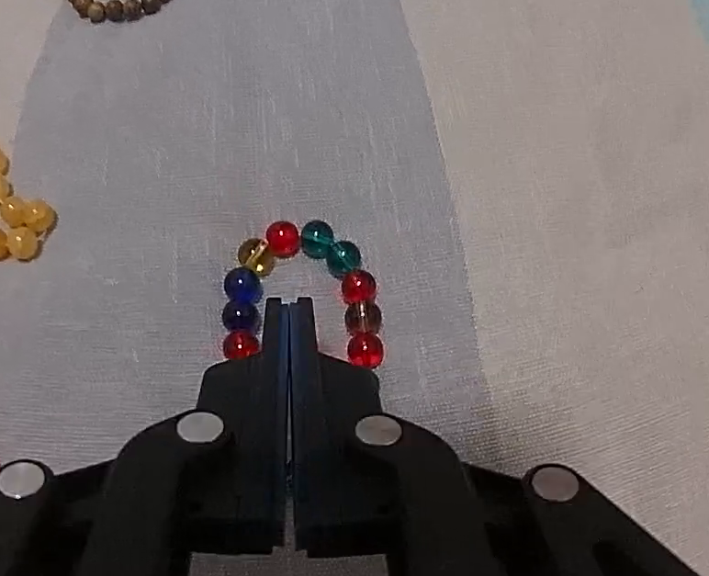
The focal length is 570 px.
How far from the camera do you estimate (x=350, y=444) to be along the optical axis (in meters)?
0.081

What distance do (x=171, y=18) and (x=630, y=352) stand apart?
8.19 inches

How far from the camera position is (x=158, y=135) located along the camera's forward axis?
0.177 meters

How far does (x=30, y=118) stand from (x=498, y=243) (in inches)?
6.67

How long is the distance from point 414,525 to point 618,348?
0.117 m

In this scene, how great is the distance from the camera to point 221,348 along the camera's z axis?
0.498ft

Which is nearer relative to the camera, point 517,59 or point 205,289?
point 205,289

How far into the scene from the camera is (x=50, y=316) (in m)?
0.150

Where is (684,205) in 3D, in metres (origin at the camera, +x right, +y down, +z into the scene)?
(0.119, -0.024, 0.177)

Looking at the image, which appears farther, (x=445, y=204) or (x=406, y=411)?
(x=445, y=204)

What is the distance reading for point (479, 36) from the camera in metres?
0.205

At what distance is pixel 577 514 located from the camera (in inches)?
2.56

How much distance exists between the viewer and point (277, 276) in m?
0.161

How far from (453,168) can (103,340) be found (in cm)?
12.0

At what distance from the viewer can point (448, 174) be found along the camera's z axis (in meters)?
0.178

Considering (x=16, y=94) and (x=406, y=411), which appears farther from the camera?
(x=16, y=94)

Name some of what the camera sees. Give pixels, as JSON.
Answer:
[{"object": "multicolour bead bracelet", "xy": [280, 234]}]

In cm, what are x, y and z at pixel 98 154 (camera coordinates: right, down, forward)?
(-8.6, -4.3, 17.3)
